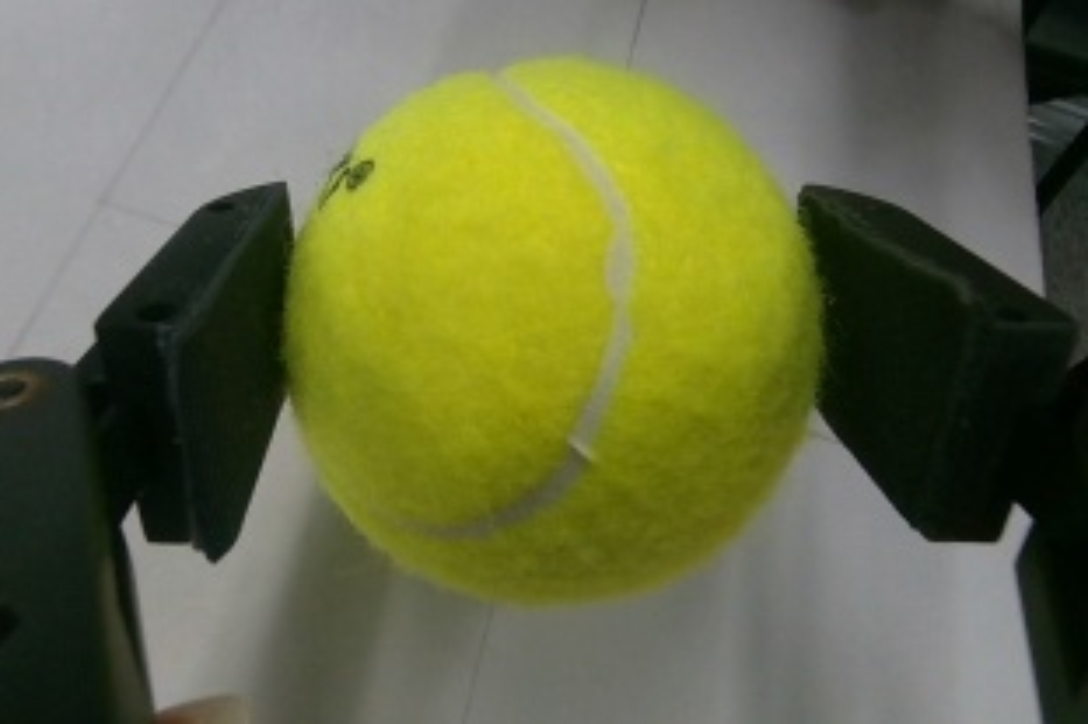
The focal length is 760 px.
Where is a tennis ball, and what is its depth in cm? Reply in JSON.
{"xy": [557, 337], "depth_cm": 7.8}
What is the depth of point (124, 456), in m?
0.077
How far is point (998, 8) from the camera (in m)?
0.225
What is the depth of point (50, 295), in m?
0.137
